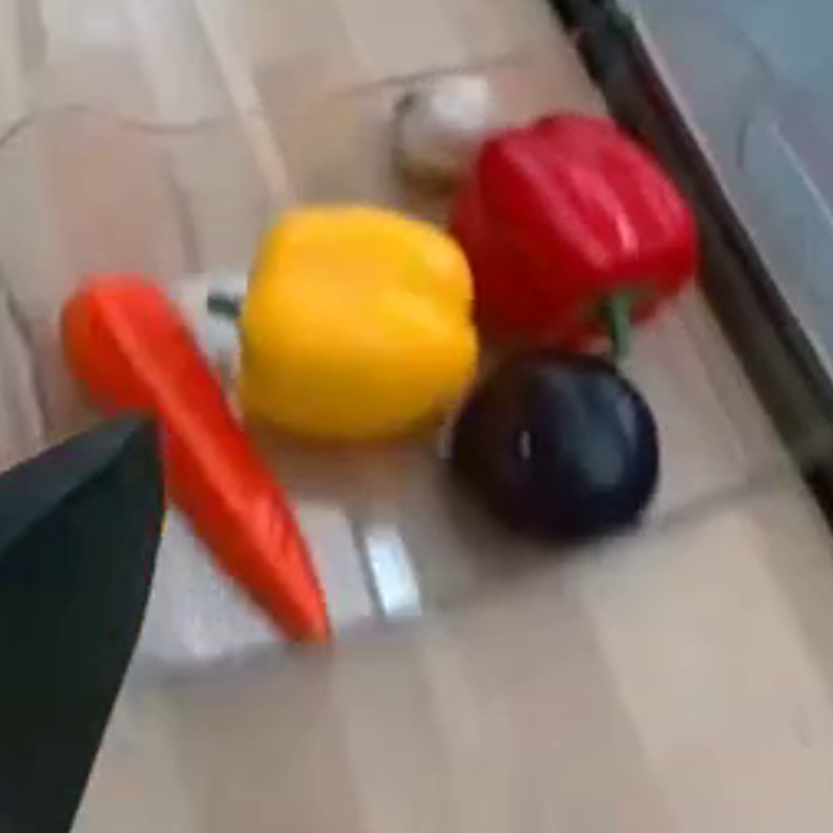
For a two-finger grasp, how wide is the yellow bell pepper near (357, 334)? [millimeters] Roughly is fine.
73 mm
depth from camera for the yellow bell pepper near (357, 334)
[millimeters] Roughly is fine.
337 mm
